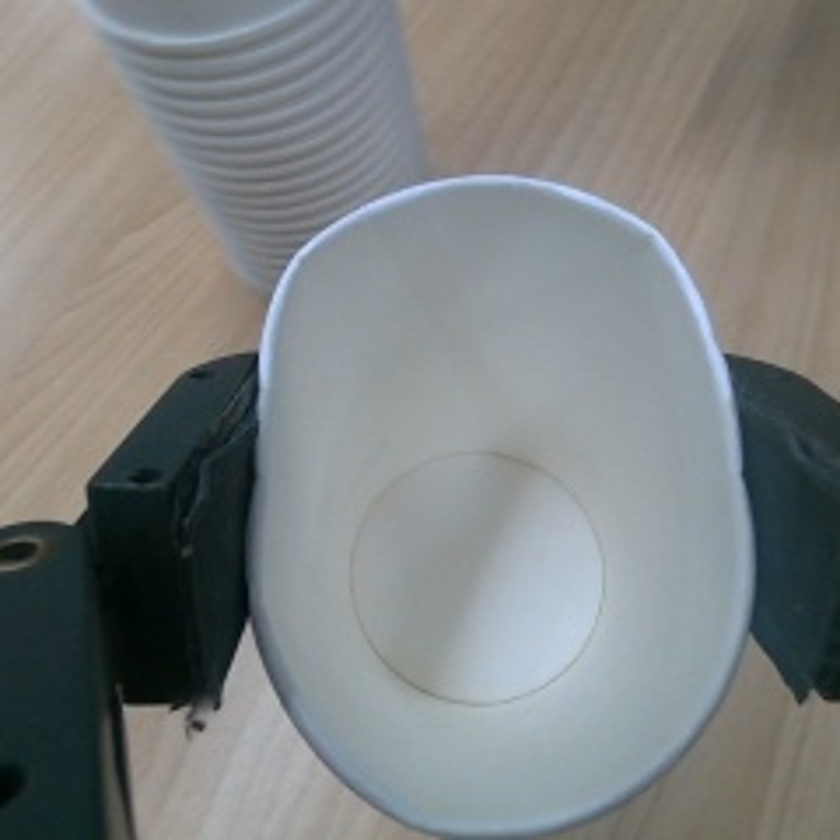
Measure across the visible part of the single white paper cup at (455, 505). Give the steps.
Actual size ≈ 6.0 cm
Edges: (253, 505), (743, 505)
Size in pixels = 743 − 253 = 490 px
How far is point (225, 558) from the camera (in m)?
0.085
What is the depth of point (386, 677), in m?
0.114
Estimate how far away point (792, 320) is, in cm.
22.0
